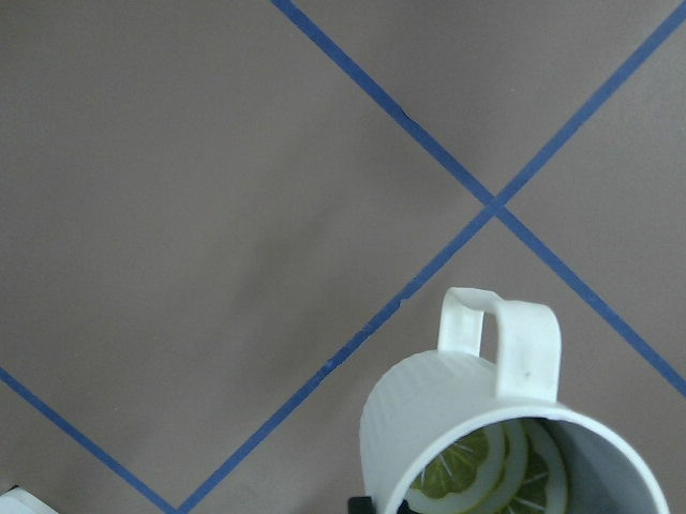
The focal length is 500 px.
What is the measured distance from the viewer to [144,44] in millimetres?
371

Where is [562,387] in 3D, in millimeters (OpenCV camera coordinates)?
(178, 104, 406)

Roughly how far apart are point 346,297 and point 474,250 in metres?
0.107

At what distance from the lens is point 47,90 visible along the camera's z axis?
1.254 feet

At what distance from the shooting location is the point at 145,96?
0.379 m

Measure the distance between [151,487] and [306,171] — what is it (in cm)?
31.6

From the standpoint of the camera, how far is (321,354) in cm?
41.2

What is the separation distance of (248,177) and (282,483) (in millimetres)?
267

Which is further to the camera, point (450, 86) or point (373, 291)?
point (373, 291)

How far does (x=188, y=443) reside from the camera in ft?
1.433

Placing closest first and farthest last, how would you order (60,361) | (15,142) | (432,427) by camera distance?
(432,427)
(15,142)
(60,361)

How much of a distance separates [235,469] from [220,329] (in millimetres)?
130

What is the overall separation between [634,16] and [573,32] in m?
0.042

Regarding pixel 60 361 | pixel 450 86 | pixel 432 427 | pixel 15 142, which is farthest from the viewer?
pixel 60 361

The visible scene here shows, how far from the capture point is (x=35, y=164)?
39.4 centimetres

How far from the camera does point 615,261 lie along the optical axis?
0.382 meters

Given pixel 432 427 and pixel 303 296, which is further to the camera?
pixel 303 296

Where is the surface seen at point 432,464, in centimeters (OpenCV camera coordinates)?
(4.0, 9.3, 22.6)

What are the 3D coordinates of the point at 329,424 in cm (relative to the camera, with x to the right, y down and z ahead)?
(-1.2, 14.0, 42.5)

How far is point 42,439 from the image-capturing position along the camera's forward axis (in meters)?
0.445

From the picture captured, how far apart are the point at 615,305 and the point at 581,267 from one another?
0.042 metres

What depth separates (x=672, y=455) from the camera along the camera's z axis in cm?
41.1

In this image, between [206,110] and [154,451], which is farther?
[154,451]
